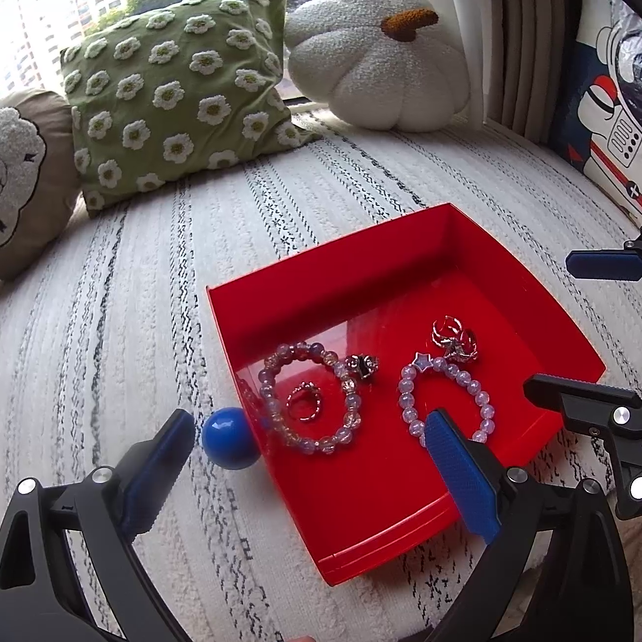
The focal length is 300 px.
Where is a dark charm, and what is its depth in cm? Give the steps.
Position in the image: (364, 366)
Opposite edges: (346, 367), (378, 367)
Size in pixels = 378 - 346 = 32 px
Actual size ≈ 2.0 cm
Depth = focal length * actual size / size in pixels = 300 * 2.0 / 32 = 18.8 cm
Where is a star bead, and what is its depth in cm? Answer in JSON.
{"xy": [422, 363], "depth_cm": 18.9}
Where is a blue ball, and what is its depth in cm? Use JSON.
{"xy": [230, 437], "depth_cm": 13.8}
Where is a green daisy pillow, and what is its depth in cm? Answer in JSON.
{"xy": [179, 94], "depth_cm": 30.2}
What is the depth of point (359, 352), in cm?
20.6
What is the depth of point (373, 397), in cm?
18.7
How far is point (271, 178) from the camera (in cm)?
36.4
